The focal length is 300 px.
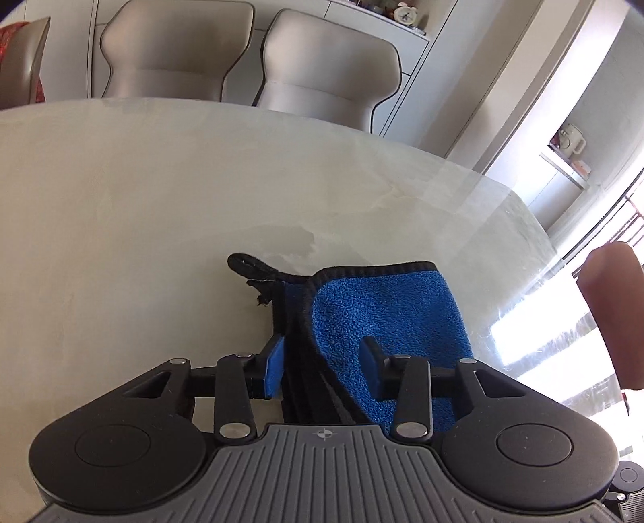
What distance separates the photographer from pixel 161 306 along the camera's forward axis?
0.173 m

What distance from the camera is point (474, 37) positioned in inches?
33.19

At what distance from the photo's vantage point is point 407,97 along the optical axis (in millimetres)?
1091

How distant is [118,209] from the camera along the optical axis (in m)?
0.201

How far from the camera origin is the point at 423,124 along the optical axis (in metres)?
1.208

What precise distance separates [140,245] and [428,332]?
0.218 meters

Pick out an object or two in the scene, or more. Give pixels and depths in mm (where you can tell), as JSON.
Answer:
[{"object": "forearm", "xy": [616, 314]}, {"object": "towel", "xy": [382, 318], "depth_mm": 197}]

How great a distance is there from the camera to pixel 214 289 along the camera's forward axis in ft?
0.639

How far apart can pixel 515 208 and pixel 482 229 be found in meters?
0.217

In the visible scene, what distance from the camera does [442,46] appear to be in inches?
35.02

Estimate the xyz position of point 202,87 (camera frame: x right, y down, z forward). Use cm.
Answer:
(-35.4, -54.2, 71.1)

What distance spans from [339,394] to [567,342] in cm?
38.0

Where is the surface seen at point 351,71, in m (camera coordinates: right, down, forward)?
(0.088, -0.640, 0.806)

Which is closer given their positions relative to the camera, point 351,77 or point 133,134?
point 133,134

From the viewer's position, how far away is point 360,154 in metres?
0.383

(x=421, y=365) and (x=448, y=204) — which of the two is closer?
(x=421, y=365)

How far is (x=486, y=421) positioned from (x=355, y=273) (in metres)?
0.153

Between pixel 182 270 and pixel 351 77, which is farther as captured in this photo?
pixel 351 77
